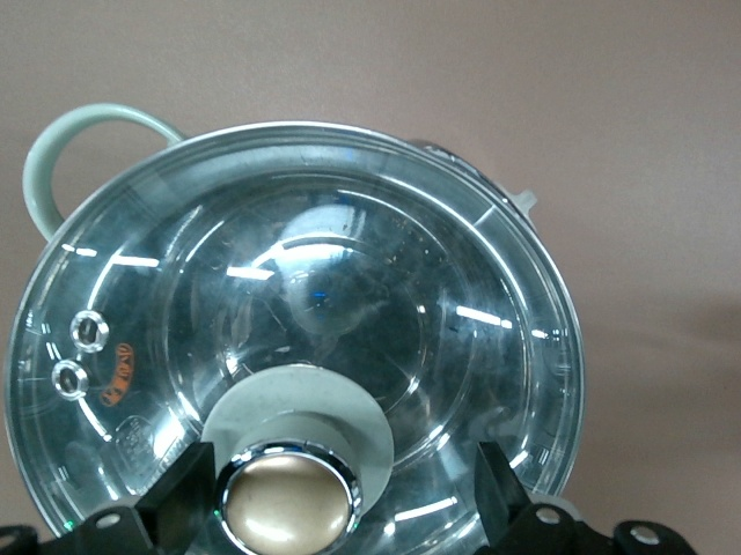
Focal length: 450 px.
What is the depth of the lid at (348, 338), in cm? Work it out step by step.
True size ≈ 22.4 cm
Endpoints: (16, 316), (581, 355)
Apparent size = √((581 − 16)² + (355 − 316)²) = 566 px
Distance from the camera = focal length × true size ÷ apparent size = 450 × 22.4 ÷ 566 = 17.8 cm
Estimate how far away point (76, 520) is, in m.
0.194
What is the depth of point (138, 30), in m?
0.274
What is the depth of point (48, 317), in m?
0.176
